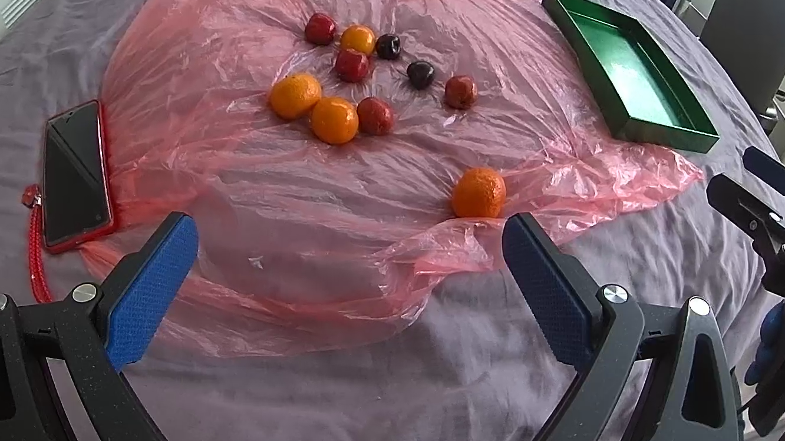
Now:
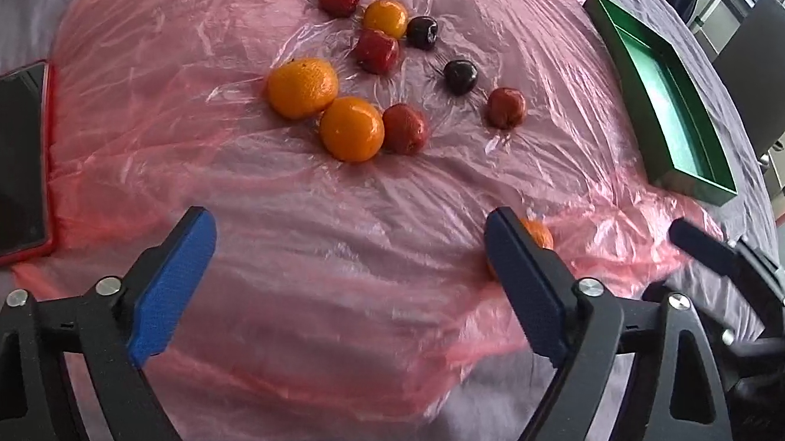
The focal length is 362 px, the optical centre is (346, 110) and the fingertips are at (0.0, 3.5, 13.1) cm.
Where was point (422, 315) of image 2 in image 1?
[394, 239]
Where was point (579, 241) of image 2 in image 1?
[537, 185]
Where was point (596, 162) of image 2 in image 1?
[550, 125]
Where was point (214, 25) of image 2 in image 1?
[227, 60]
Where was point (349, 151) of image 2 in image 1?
[332, 135]
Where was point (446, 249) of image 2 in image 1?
[415, 197]
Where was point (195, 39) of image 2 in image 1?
[214, 71]
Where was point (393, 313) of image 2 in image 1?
[371, 235]
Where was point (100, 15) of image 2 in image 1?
[137, 63]
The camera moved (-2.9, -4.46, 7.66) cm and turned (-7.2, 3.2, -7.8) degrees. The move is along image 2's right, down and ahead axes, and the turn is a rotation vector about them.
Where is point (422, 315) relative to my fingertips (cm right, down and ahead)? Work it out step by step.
Match in image 1: (394, 239)
Lens distortion: too large to triangulate
Depth by eye ≈ 15.7 cm
Right of the camera ≈ 3.8 cm
Down from the camera ≈ 10.2 cm
Offset = (right, down, depth) − fingertips = (3.8, 10.2, 15.7) − (0.0, 3.5, 13.1) = (3.8, 6.7, 2.6) cm
Between the fingers? no
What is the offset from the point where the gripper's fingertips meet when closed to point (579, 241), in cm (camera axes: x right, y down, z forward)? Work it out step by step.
Match in image 1: (537, 185)
Lens distortion: too large to triangulate
Depth by eye ≈ 20.2 cm
Right of the camera ≈ 16.3 cm
Down from the camera ≈ 9.1 cm
Offset = (right, down, depth) − fingertips = (16.3, 9.1, 20.2) − (0.0, 3.5, 13.1) = (16.3, 5.6, 7.1) cm
Between the fingers? no
